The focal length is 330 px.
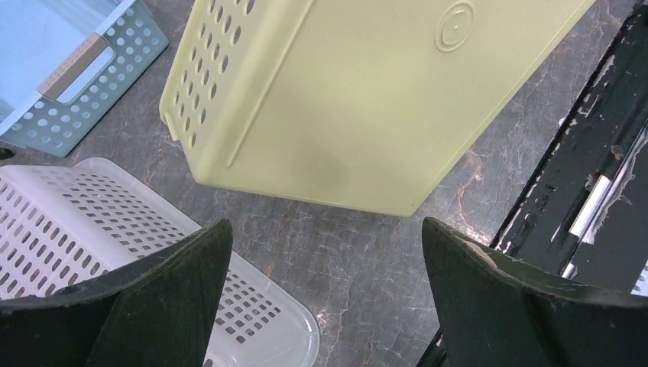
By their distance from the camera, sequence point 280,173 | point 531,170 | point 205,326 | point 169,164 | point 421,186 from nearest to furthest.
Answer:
point 205,326, point 280,173, point 421,186, point 531,170, point 169,164

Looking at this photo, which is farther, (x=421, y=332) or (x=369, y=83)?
(x=421, y=332)

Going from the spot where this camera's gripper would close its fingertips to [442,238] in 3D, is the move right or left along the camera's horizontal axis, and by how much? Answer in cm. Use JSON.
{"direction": "right", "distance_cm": 4.3}

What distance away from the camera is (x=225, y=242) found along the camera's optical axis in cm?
13.7

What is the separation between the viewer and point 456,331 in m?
0.108

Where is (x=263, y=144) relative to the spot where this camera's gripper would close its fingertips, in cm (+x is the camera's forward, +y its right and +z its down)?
(2.8, -3.3, -4.0)

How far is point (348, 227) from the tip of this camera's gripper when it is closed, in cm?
19.0

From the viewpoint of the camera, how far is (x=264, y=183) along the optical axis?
19.6 cm

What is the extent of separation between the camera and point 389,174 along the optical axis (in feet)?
0.777

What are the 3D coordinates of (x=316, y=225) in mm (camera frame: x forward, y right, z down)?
(340, -13, 42)

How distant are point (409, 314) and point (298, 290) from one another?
0.108m

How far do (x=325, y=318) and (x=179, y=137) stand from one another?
0.706ft

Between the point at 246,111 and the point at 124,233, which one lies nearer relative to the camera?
the point at 246,111

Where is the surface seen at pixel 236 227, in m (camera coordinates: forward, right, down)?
(0.347, -0.098, 0.045)

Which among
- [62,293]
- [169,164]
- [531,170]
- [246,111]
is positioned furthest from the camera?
[169,164]

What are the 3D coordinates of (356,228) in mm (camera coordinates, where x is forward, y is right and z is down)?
(335, 28, 45)

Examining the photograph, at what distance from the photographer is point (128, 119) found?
1.297 ft

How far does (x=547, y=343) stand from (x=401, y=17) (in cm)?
14.9

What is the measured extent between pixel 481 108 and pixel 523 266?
0.170m

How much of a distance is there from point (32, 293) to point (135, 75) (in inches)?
10.46

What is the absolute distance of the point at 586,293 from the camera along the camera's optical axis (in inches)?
2.65

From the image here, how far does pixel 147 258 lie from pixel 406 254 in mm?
265

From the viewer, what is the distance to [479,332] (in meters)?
0.092

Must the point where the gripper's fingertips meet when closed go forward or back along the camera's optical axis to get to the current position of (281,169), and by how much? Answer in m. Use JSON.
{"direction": "forward", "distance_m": 0.045}

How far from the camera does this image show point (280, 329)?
28.3cm

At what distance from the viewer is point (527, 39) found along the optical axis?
0.210 metres
